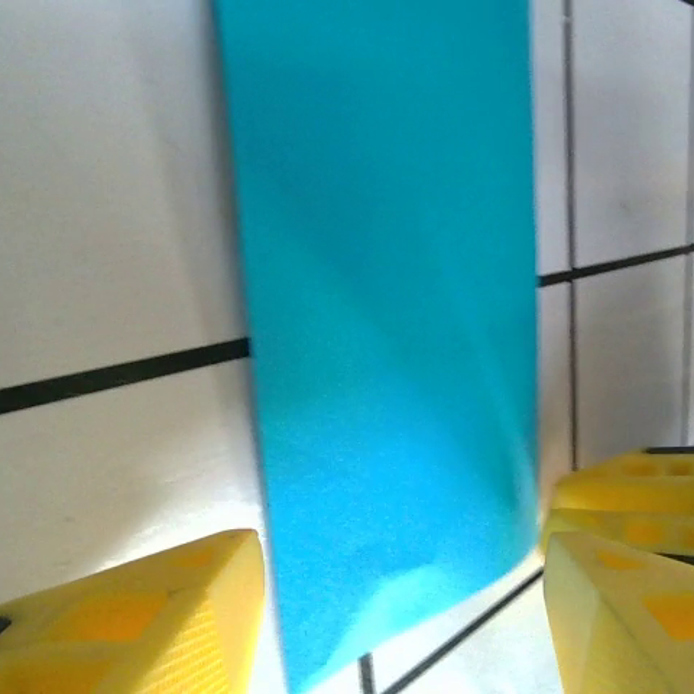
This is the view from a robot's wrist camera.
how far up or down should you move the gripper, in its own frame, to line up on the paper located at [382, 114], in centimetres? up by 6
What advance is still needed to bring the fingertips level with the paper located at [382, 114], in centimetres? 7
